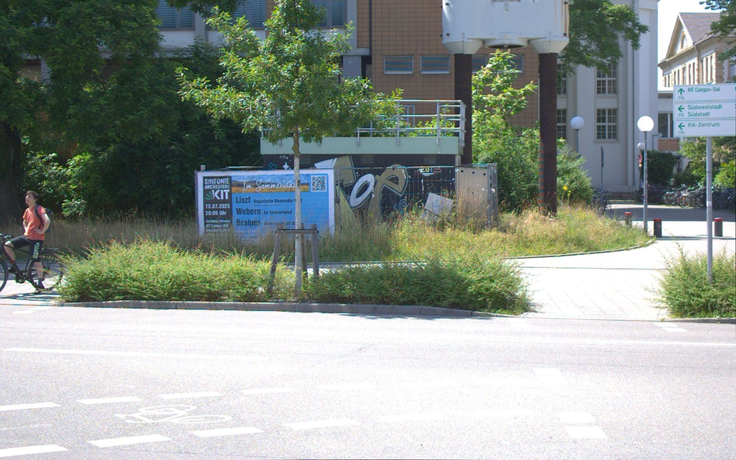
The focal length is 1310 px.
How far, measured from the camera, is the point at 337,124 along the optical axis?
20.9 metres

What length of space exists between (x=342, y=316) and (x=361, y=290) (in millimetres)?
924

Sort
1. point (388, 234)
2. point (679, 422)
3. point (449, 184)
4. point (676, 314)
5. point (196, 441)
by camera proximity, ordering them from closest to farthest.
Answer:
point (196, 441), point (679, 422), point (676, 314), point (388, 234), point (449, 184)

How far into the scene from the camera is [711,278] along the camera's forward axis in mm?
19062

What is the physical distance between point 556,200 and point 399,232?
30.4 ft

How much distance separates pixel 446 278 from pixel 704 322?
12.7ft

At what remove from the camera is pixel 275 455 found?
8.40 metres

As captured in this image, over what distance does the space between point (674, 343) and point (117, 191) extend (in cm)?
2744

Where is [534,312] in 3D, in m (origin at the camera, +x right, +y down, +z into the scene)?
(2.55, 1.30, 19.77)

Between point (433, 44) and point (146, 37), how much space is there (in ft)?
90.1

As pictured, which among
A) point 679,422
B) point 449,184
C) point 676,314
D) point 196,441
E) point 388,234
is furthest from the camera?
point 449,184

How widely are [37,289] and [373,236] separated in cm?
798

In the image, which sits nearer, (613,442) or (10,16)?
(613,442)

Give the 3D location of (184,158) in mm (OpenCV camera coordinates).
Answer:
(-5326, -1956, 38721)

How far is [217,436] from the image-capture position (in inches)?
362

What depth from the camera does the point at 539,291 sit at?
22385 millimetres

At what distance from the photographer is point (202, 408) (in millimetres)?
10461

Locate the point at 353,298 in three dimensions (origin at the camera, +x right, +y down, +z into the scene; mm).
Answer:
(-193, 1133, 20493)

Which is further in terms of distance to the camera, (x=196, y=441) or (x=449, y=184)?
(x=449, y=184)

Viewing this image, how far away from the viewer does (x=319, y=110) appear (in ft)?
66.2

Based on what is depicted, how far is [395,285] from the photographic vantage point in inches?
787

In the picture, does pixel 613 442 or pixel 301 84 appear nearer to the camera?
pixel 613 442

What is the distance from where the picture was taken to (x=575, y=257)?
28562 millimetres
